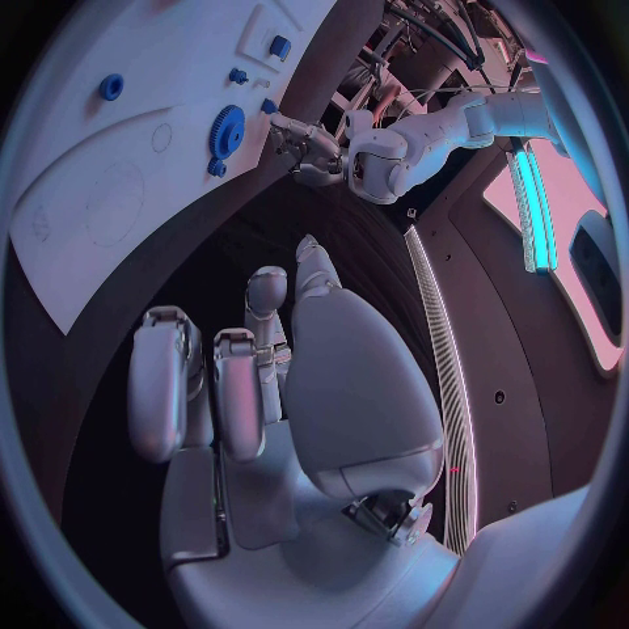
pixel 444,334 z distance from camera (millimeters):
1281
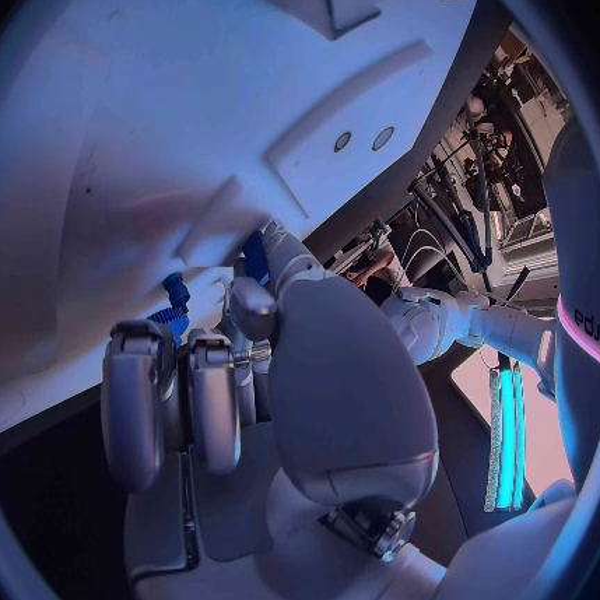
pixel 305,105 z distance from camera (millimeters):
70
